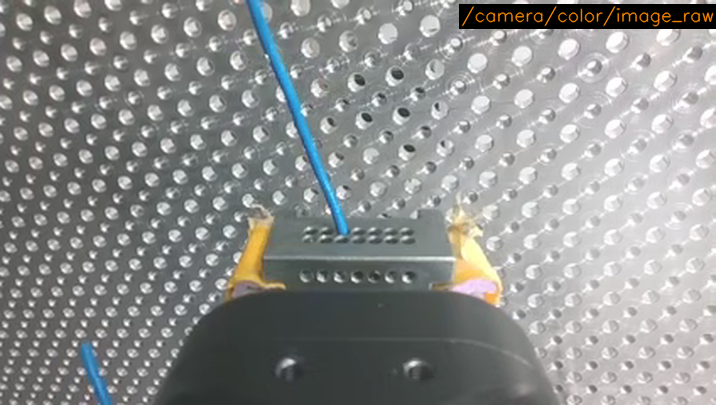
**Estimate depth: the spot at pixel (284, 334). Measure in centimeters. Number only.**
7.8

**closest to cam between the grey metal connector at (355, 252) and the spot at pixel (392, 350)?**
spot at pixel (392, 350)

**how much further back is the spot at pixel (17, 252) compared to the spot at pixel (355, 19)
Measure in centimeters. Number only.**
12.6

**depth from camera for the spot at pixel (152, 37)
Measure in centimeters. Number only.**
27.0

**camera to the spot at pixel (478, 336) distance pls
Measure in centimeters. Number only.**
7.7

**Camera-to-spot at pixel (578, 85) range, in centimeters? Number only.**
23.7

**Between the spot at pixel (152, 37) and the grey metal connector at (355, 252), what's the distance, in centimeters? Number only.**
21.5

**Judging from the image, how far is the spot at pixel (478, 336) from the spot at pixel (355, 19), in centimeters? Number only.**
20.0

